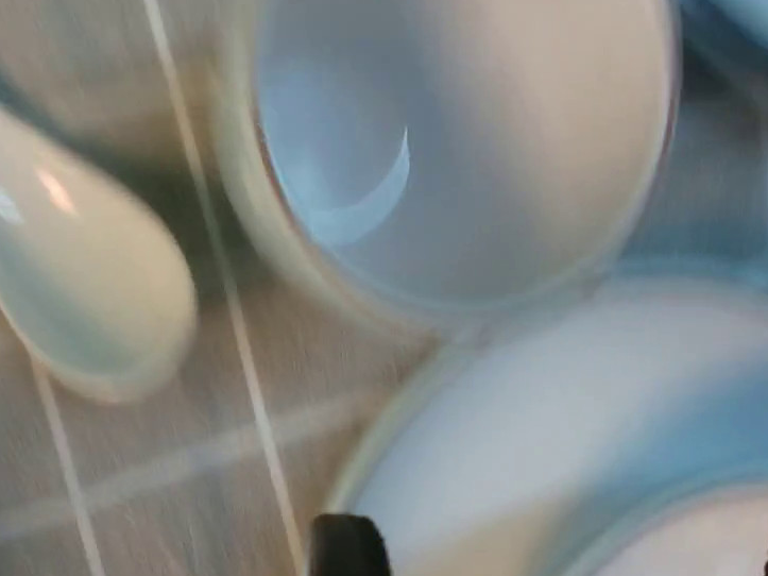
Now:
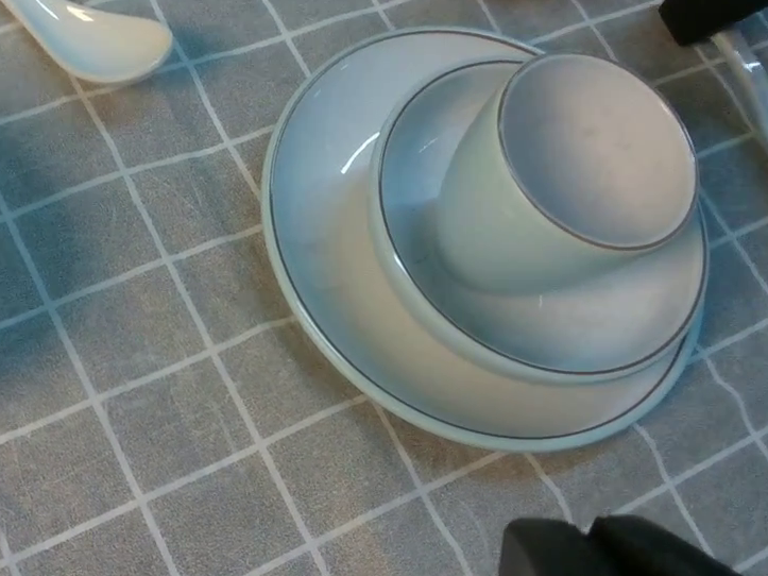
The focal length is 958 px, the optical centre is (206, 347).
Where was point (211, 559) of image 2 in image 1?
out of view
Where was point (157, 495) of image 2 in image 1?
out of view
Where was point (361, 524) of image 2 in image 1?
out of view
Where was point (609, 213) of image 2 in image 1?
out of view
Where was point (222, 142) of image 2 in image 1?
[253, 425]
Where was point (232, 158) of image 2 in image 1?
[262, 457]
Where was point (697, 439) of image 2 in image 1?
out of view
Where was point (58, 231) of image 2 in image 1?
out of view
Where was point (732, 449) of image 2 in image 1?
out of view
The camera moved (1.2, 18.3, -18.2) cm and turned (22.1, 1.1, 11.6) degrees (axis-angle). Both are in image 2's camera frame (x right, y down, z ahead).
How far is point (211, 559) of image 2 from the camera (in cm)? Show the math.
In image 1: out of view, so can't triangulate
Depth by eye ≈ 32.8 cm
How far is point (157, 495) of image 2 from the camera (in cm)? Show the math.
In image 1: out of view, so can't triangulate
Depth by eye ≈ 33.2 cm
